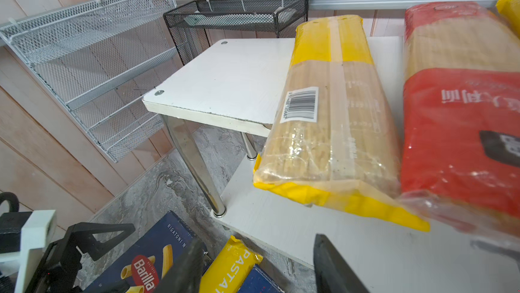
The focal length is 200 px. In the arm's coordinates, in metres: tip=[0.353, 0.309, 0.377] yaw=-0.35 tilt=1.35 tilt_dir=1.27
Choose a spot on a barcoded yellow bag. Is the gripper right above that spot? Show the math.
Barcoded yellow bag: pixel (329, 162)
Spot straight below the gripper: (252, 248)
Gap right in the image ≈ 0.044 m
Gap up in the image ≈ 0.033 m
Image right, in the arm's axes = (cos(yaw), sin(yaw)) = (cos(-0.35), sin(-0.35)) = (0.939, -0.343)
Image up, in the arm's axes = (-sin(yaw), cos(yaw)) = (0.343, 0.939)
Move = gap right × image right + gap up × image up = 0.044 × (0.939, -0.343) + 0.033 × (0.343, 0.939) = (0.053, 0.016) m
Goal = tip + move = (0.353, 0.309) + (0.053, 0.016) = (0.406, 0.325) m
Distance to move = √(0.053² + 0.016²) = 0.055 m
Lined up (within 0.02 m)? 0.055 ≥ 0.02, so no
